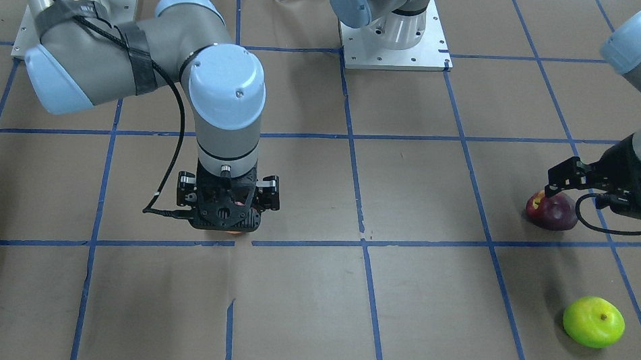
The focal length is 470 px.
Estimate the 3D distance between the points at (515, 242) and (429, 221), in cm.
16.3
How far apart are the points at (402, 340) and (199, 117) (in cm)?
53.0
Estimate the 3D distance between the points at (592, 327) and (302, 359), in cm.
46.1
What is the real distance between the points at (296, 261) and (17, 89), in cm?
69.4
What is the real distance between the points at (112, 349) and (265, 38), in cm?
74.3
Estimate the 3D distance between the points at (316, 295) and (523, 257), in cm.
39.4
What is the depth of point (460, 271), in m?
0.84
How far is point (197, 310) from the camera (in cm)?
79.2
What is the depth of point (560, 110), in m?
1.04
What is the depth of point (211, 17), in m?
0.53
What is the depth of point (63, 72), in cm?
48.7
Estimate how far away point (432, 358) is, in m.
0.77
